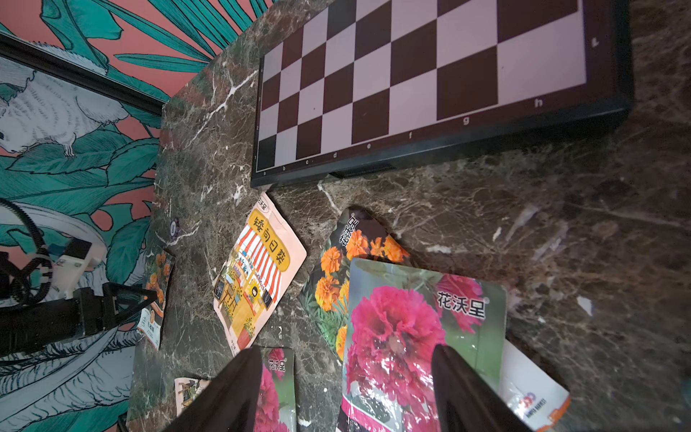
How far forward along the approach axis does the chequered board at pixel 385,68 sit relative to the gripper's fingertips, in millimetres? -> 138 mm.
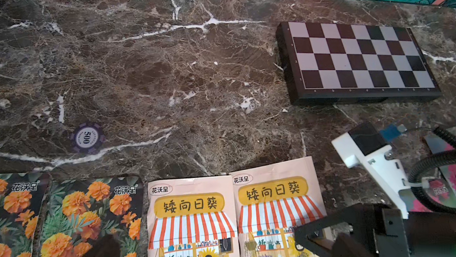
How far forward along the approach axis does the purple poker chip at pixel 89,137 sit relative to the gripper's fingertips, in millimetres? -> 190 mm.
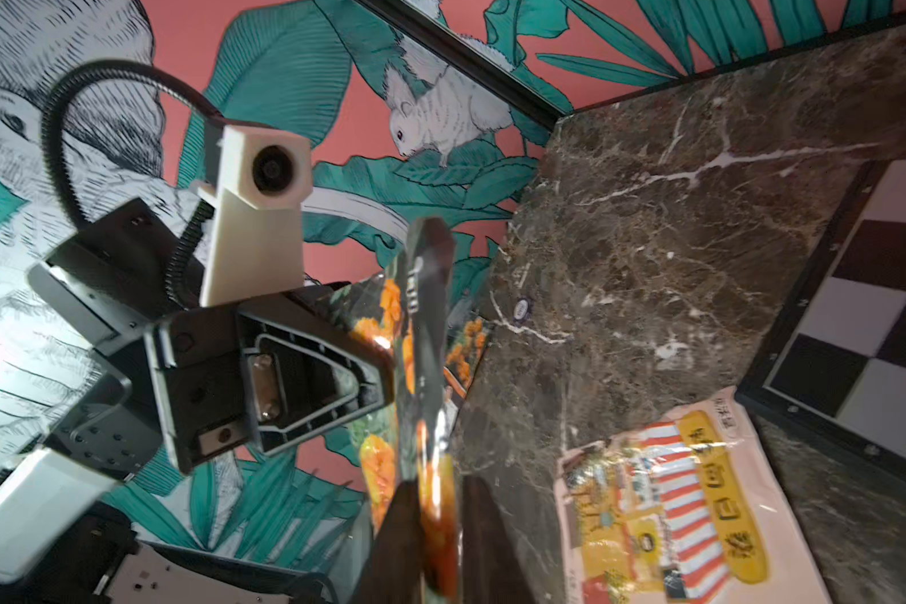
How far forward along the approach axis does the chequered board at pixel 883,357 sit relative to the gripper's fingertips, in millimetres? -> 80 mm.
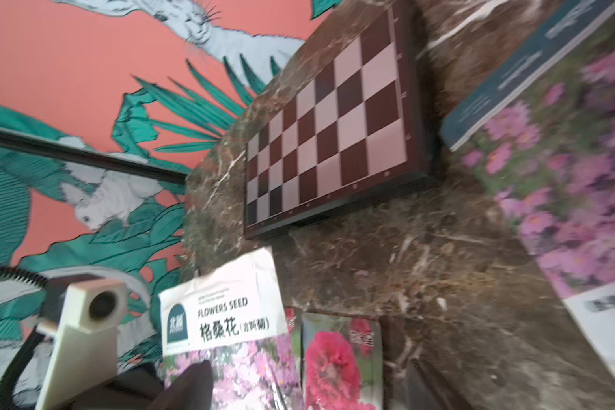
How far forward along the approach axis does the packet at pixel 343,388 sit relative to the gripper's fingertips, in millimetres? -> 94 mm.
